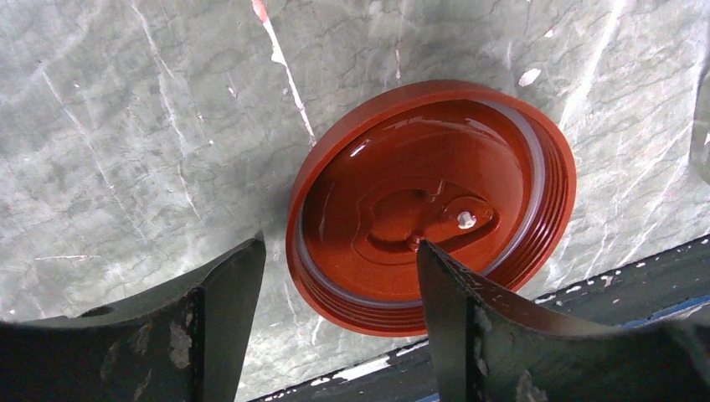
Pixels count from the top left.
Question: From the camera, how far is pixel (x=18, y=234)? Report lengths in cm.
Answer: Close to 12.8 centimetres.

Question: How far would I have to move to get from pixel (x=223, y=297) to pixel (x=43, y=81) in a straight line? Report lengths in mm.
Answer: ~83 millimetres

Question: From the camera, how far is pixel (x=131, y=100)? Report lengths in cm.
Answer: 11.2 centimetres.

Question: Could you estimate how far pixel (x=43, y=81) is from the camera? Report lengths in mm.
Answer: Somewhere near 105 millimetres.

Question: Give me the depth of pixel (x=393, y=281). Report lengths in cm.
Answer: Roughly 16.8 centimetres from the viewpoint.

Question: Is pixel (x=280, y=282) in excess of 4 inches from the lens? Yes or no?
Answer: yes

